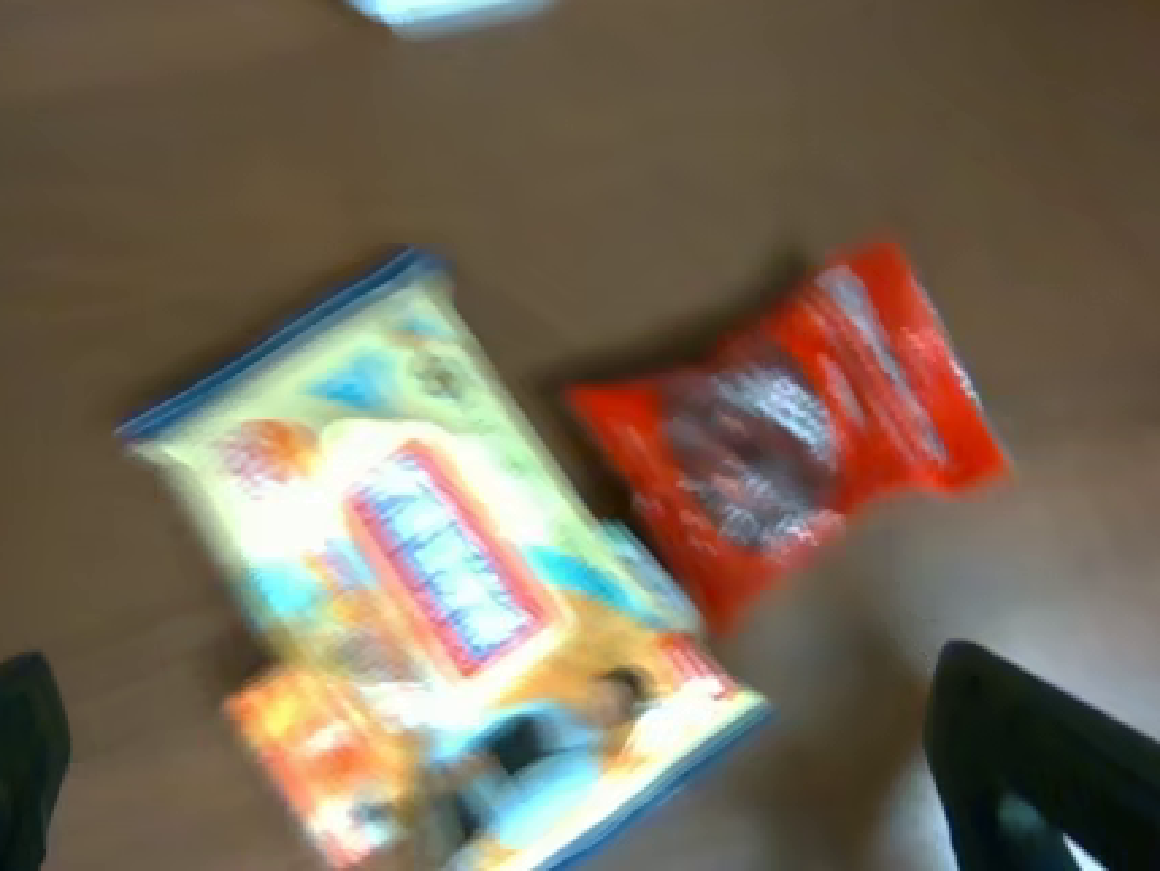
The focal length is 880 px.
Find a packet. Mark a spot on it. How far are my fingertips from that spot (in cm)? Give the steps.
Where the fingertips would meet: pixel (495, 697), depth ≈ 9.5 cm
Packet: pixel (496, 699), depth ≈ 30.4 cm
Ahead = object depth - fingertip depth = 30.4 - 9.5 = 20.9 cm
Right of the fingertips ≈ -0.2 cm
Down from the fingertips ≈ 7.5 cm
Distance = √(ahead² + right² + down²) = √(20.9² + (-0.2)² + 7.5²) = 22.2 cm
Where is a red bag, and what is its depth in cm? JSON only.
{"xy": [755, 442], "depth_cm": 35.6}
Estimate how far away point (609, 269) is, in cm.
39.3
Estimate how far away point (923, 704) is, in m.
0.38
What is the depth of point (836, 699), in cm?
37.3
